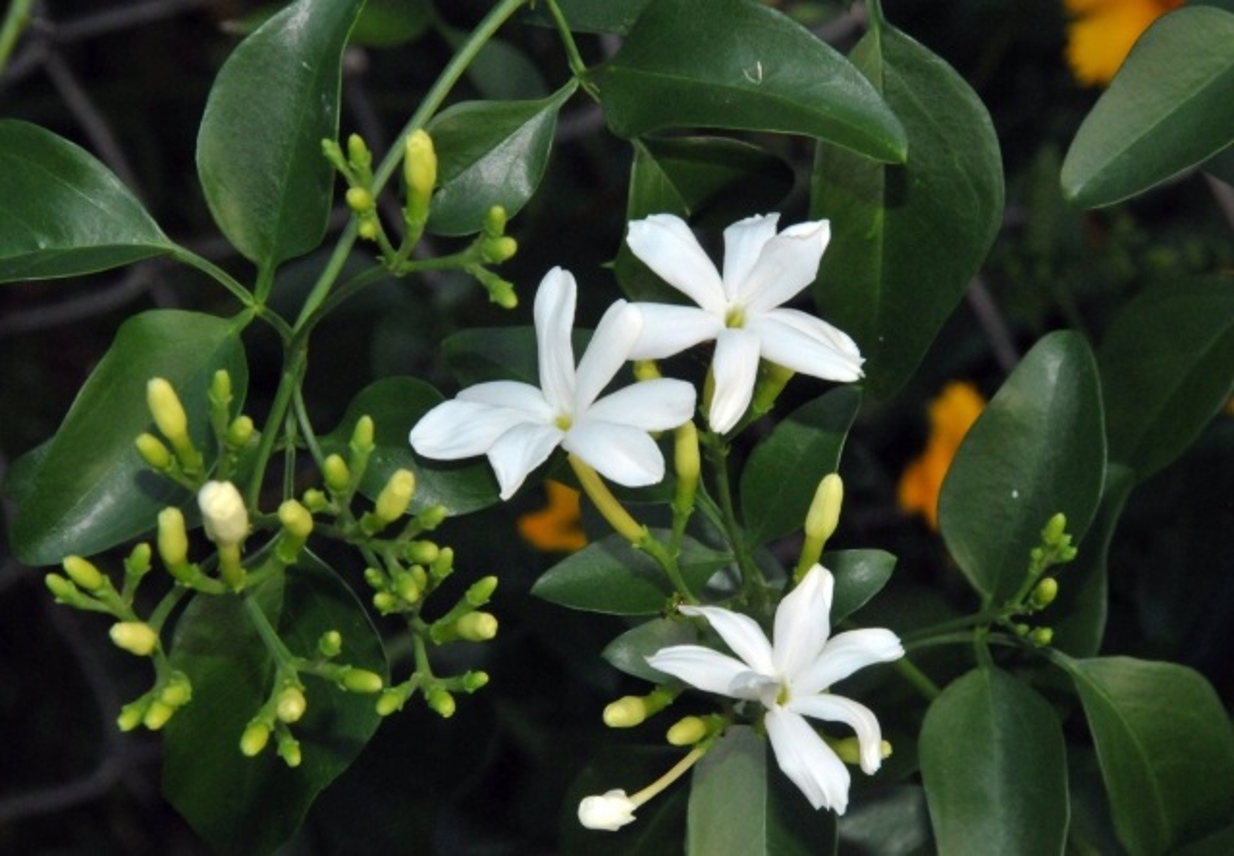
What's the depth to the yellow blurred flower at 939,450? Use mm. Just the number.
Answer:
397
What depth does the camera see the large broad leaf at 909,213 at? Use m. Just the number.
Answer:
0.265
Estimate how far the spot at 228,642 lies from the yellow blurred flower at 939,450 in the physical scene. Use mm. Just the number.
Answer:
164
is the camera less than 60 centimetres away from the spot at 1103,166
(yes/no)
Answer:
yes
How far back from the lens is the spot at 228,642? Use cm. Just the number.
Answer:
25.7
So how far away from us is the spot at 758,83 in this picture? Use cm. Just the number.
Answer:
24.8
